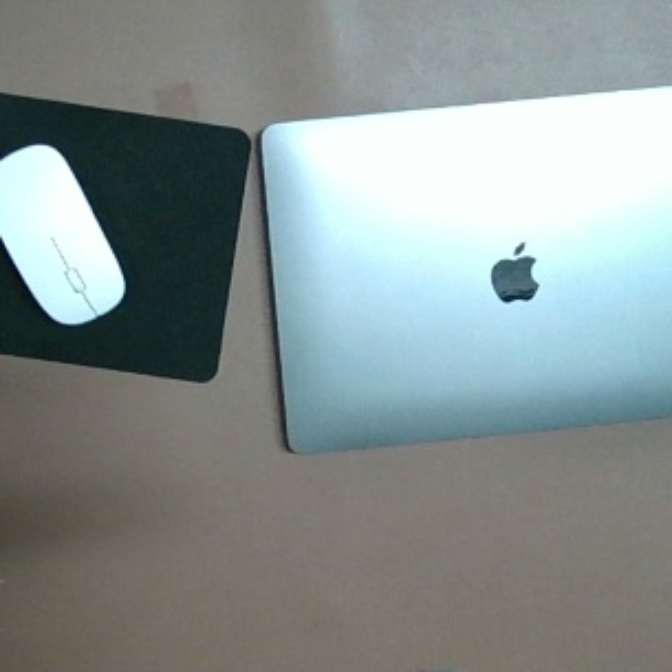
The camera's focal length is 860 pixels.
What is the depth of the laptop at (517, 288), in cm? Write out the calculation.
Physical size ≈ 20.9 cm
Endpoints: (501, 104), (531, 431)
Size in pixels = sqrt((531 - 501)^2 + (431 - 104)^2) = 328 px
Distance = focal length * physical size / size in pixels = 860 * 20.9 / 328 = 54.8 cm
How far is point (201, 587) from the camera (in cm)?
58.2
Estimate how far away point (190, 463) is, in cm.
56.6
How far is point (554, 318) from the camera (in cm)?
54.6
